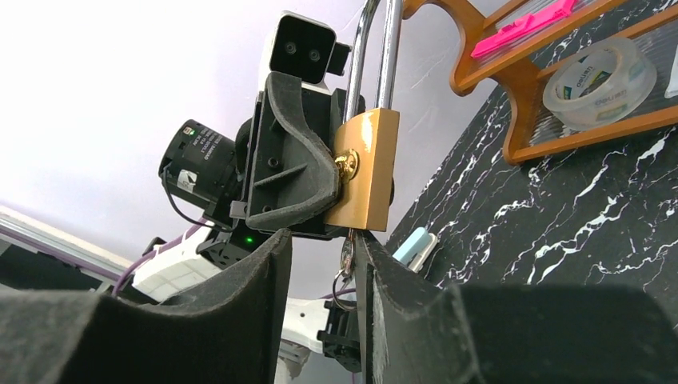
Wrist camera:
- If the camera fired its flash, would the tape roll at [599, 87] catch more of that light than the padlock at [365, 138]?
- No
- Which fits the blank to make this true, closer to or farther from: 'the padlock at [365, 138] is ___ the camera than the tape roll at [599, 87]'?
- Closer to
- Quick one: tapping the padlock at [365, 138] to move it nearer the tape roll at [599, 87]. left or right side, as seen in the image?
- Left
- If a caption for this image read 'the tape roll at [599, 87] is on the right, the padlock at [365, 138] is on the left', would the caption contain an error?
- No
